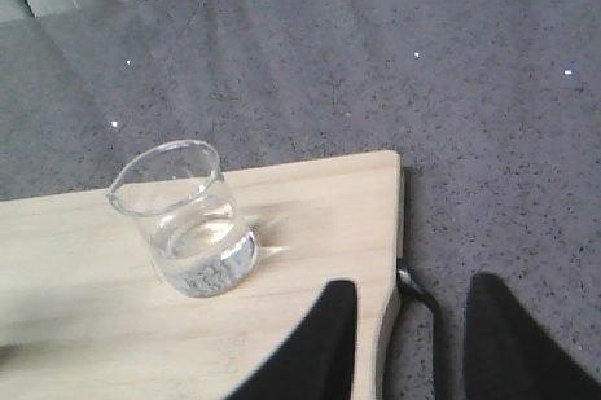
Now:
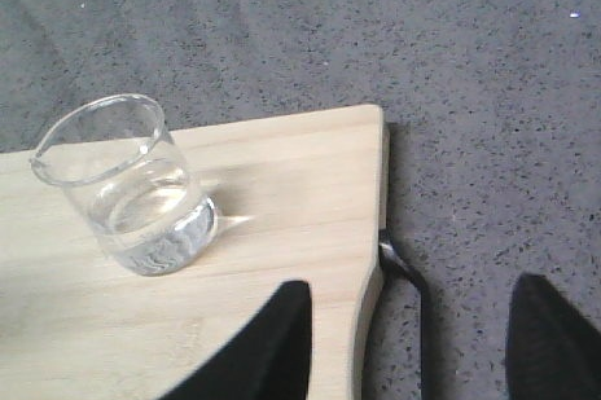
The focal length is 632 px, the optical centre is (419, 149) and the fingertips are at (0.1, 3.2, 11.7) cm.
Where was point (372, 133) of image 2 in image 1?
[390, 175]
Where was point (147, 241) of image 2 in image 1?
[199, 266]
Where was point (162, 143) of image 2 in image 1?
[217, 182]
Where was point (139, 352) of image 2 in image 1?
[192, 362]
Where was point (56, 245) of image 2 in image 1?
[115, 271]
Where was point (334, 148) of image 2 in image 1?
[358, 188]
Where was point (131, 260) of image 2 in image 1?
[185, 283]
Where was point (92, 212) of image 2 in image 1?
[155, 240]
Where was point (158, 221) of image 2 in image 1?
[209, 249]
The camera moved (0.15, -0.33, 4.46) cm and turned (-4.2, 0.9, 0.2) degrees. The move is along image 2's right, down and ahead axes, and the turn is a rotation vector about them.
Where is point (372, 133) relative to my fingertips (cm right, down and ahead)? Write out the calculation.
Match in image 1: (390, 175)
Lens distortion: small
With the camera's turn undone = (390, 175) rotated by (4.2, -0.9, -0.2) degrees = (380, 129)
Parallax in x = 380 − 372 = 8 px, too small to triangulate
Depth by eye ≈ 30.3 cm
Right of the camera = (x − centre x) × depth ÷ focal length = (372 − 419) × 30.3 ÷ 632 = -2.3 cm
Down from the camera = (y − centre y) × depth ÷ focal length = (133 − 149) × 30.3 ÷ 632 = -0.8 cm
Offset = (right, down, depth) − fingertips = (-2.3, -0.8, 30.3) − (0.1, 3.2, 11.7) = (-2.4, -4.0, 18.6) cm
Is that point where the fingertips would close? no
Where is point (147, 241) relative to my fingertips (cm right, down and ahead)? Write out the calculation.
Match in image 1: (199, 266)
Lens distortion: small
With the camera's turn undone = (199, 266) rotated by (4.2, -0.9, -0.2) degrees = (191, 220)
Parallax in x = 191 − 147 = 44 px
Pixels from centre = 191 − 419 = -228 px
Depth = (focal length × move right − pixels from centre × move ahead) ÷ parallax = (632 × 0.15 − (-228) × 4.46) ÷ 44 = (94.8 − (-1016.88)) ÷ 44 = 1111.68 ÷ 44 = 25.3 cm
Right of the camera ≈ -10.7 cm
Down from the camera ≈ 3.6 cm
Offset = (right, down, depth) − fingertips = (-10.7, 3.6, 25.3) − (0.1, 3.2, 11.7) = (-10.8, 0.4, 13.6) cm
Is that point where the fingertips would close? no
